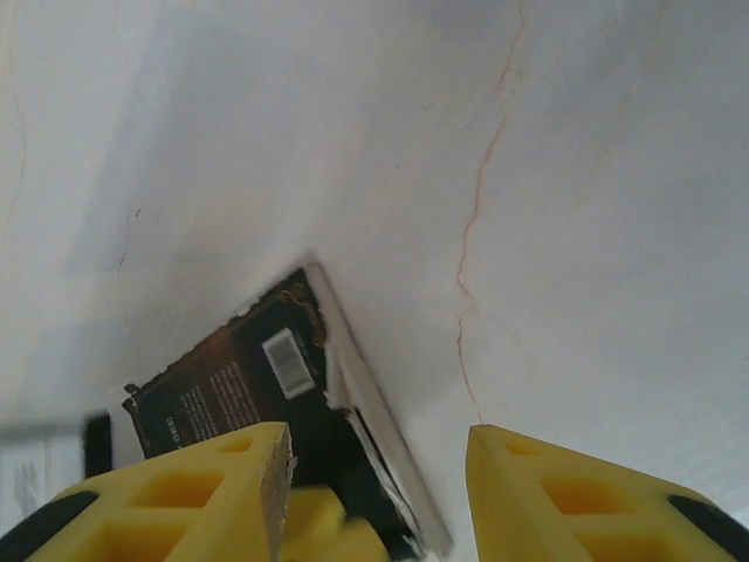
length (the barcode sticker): 3.4 cm
